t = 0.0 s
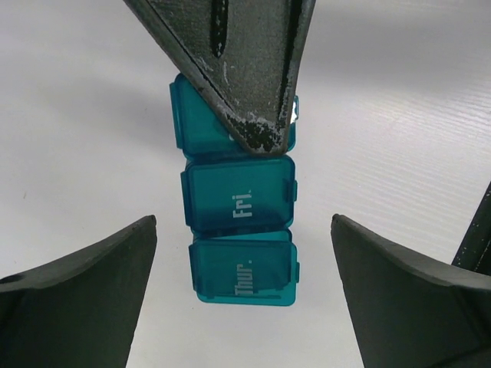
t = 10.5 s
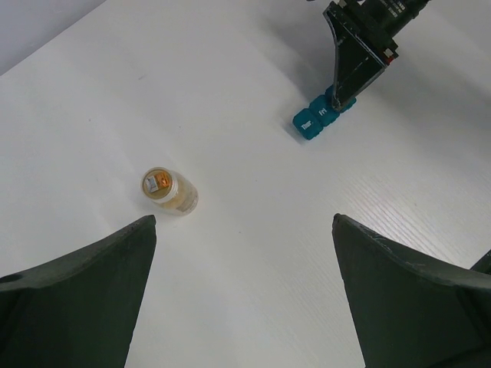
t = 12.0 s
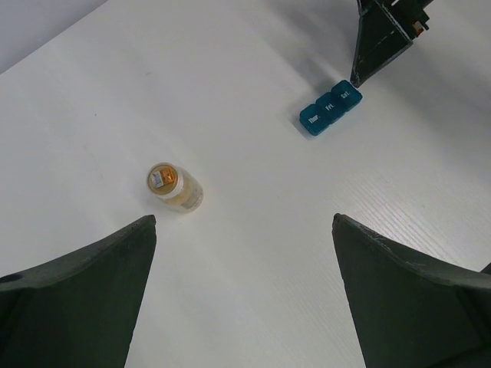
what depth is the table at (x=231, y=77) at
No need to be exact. Estimated at 47 cm.
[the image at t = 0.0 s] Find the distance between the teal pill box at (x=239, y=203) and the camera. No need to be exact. 11 cm, roughly.
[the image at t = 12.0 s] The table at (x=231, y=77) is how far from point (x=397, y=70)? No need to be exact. 25 cm or so.
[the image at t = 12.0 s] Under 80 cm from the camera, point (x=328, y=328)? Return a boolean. True
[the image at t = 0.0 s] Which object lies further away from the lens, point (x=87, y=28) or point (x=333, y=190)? Point (x=87, y=28), I'd say.
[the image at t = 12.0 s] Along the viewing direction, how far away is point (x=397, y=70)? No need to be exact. Roughly 44 cm.
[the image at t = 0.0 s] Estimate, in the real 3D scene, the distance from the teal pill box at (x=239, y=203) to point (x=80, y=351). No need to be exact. ~6 cm
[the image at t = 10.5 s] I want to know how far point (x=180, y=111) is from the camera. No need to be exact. 47 cm.
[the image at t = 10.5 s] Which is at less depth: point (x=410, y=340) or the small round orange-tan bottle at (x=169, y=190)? Point (x=410, y=340) is closer.
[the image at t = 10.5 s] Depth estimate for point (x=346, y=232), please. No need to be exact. Close to 13 cm.
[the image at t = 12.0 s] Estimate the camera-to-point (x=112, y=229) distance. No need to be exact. Estimated at 43 cm.
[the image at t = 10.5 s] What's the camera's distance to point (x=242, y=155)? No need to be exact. Maybe 44 cm.
